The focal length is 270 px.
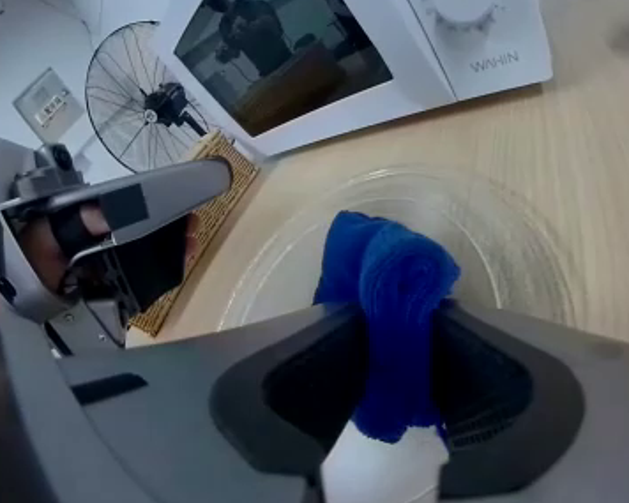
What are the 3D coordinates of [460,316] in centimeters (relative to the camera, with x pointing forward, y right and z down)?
(8.4, 4.7, 2.5)

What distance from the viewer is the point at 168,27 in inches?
10.21

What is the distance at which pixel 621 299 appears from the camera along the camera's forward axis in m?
0.067

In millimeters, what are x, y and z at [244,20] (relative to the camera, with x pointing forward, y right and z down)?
(206, -85, -213)

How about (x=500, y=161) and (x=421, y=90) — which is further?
(x=421, y=90)

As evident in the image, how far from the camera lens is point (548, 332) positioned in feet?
0.198

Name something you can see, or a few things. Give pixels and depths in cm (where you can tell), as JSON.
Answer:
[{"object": "blue cloth", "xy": [393, 295], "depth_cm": 9.8}, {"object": "clear glass turntable plate", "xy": [530, 233]}]

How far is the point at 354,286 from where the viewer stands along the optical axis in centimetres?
11.6

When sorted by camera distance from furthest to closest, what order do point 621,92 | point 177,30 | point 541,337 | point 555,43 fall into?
point 177,30, point 555,43, point 621,92, point 541,337

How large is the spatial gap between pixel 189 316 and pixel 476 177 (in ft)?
1.121

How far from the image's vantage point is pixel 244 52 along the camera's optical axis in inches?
9.67

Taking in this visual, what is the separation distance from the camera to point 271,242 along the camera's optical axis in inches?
11.39

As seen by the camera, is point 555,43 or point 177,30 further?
point 177,30

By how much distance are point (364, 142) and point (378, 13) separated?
15.3 centimetres

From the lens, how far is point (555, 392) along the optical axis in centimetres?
4.0

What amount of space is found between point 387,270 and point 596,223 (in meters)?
0.106

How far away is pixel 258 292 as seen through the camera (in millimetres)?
257
